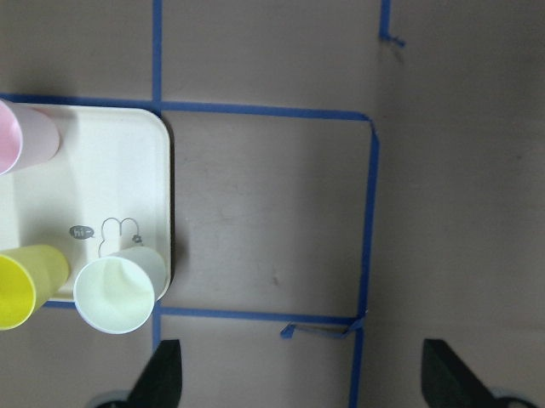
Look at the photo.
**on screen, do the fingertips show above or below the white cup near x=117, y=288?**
below

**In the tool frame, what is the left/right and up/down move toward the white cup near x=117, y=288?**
left: 18.7 centimeters, down: 6.5 centimeters

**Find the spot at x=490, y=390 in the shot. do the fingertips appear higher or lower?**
higher

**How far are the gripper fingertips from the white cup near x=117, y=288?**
33.3 centimeters

